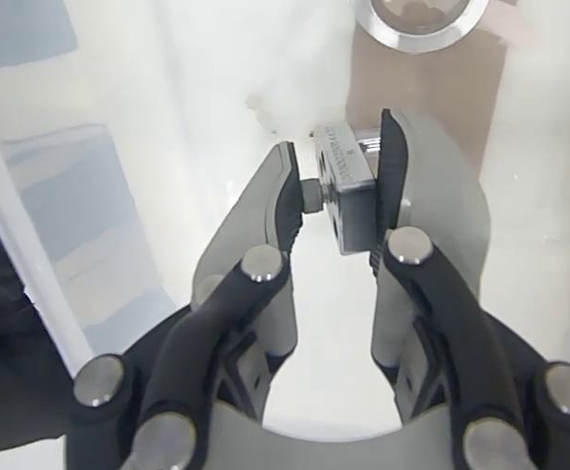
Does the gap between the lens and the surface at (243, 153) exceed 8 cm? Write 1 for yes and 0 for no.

1

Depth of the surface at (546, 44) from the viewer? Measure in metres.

0.150 m.

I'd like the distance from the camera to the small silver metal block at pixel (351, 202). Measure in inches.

4.6 in.

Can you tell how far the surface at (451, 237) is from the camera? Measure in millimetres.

95 mm.

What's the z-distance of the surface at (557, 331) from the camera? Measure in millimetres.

240 mm.

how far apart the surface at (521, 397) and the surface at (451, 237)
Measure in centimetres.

3.4 cm.

